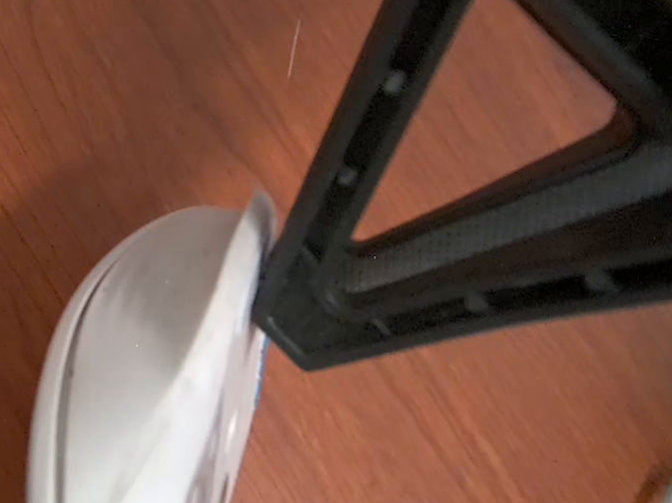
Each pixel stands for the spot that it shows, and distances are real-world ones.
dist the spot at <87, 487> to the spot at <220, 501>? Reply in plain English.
They're about 0.036 metres apart.
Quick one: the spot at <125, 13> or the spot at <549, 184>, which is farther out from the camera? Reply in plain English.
The spot at <125, 13> is the more distant one.
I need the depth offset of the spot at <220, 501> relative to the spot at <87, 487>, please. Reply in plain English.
The spot at <220, 501> is 0.032 metres farther back.
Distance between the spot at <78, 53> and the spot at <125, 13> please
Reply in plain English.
Roughly 0.022 metres in a straight line.
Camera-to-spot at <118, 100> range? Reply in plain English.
Depth: 0.179 metres.
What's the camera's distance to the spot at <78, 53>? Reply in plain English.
About 0.174 metres from the camera.
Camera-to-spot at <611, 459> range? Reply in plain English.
That's 0.284 metres.
